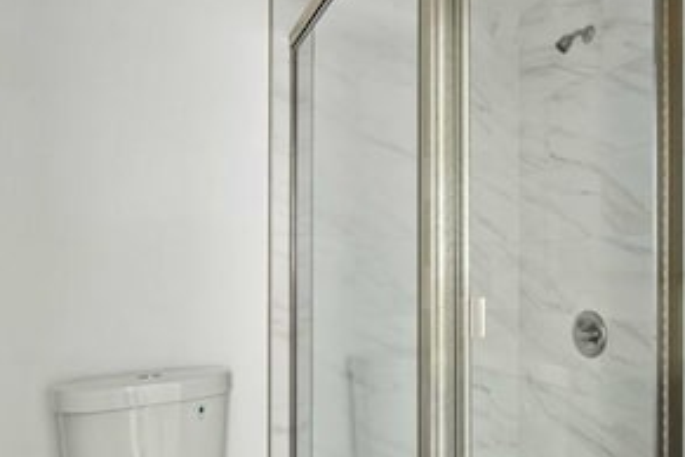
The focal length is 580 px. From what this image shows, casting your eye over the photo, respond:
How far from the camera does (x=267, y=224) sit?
2.11m

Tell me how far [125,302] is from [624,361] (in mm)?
1498

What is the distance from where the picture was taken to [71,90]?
198 cm

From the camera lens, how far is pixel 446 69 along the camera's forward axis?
1151 mm

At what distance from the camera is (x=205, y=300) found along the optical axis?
2.03 metres

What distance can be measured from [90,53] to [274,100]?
1.69 feet

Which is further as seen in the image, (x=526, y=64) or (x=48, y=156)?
(x=48, y=156)

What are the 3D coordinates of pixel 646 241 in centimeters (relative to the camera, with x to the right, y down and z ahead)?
(83, 3, 144)

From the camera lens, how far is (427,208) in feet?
3.75

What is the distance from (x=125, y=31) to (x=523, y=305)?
1453mm

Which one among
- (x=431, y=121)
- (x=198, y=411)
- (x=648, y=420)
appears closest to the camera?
(x=431, y=121)

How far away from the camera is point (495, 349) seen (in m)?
1.34

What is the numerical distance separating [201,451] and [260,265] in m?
0.62

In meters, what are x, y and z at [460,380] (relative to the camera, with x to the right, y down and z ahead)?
(0.24, 0.30, 1.10)

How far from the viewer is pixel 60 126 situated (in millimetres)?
1961

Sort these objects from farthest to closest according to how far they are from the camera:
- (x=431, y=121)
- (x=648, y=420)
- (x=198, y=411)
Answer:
(x=198, y=411) → (x=648, y=420) → (x=431, y=121)

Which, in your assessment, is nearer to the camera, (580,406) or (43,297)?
(580,406)

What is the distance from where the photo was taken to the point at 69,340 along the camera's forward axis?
1901 millimetres

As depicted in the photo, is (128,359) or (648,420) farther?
(128,359)

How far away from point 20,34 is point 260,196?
74 cm

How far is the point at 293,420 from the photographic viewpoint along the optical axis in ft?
6.75

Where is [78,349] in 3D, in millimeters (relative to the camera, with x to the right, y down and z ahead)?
(-725, 372, 1904)

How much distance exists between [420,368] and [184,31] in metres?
1.45
